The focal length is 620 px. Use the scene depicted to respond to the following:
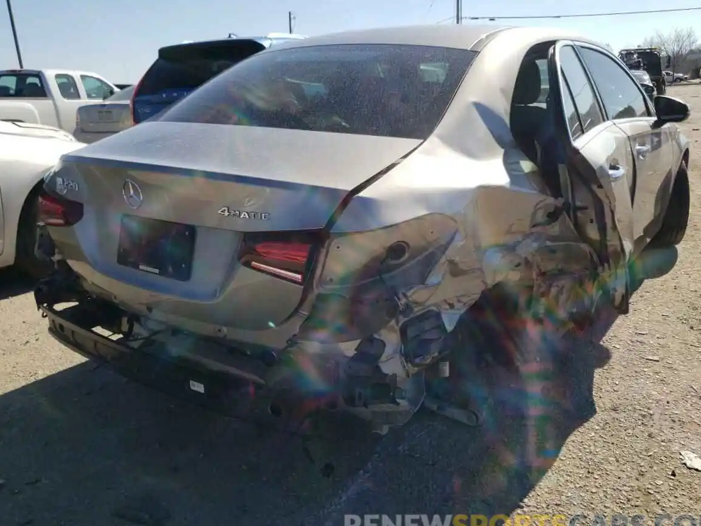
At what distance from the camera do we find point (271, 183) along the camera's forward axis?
1997 millimetres

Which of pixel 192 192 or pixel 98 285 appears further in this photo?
pixel 98 285

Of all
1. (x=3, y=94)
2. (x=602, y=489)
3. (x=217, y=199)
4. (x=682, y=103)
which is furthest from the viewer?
(x=3, y=94)

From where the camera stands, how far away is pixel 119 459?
2.67 meters

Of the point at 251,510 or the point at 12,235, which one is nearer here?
the point at 251,510

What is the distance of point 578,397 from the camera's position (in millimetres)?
3137

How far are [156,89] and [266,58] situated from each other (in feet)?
13.8

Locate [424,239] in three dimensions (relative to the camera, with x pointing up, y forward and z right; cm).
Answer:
(8, 199, 24)

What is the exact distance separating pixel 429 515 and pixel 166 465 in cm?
112

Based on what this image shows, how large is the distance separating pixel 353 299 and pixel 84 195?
1.24 metres

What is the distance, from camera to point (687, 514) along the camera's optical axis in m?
2.32

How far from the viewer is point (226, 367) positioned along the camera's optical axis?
6.94 feet

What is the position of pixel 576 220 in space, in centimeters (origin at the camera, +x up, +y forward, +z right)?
(19, 280, 102)

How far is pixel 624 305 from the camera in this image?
3.23 meters

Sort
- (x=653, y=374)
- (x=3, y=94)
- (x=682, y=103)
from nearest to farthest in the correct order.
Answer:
(x=653, y=374), (x=682, y=103), (x=3, y=94)

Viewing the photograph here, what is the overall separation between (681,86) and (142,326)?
61676 millimetres

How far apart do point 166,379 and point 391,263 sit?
36.9 inches

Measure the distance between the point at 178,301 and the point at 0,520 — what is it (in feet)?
3.53

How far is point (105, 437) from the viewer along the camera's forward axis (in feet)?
9.25

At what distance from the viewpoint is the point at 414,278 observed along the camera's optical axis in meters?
1.96

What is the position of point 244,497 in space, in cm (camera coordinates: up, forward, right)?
(-92, 245, -42)

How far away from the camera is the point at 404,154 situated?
7.08 ft

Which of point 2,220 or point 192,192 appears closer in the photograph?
point 192,192
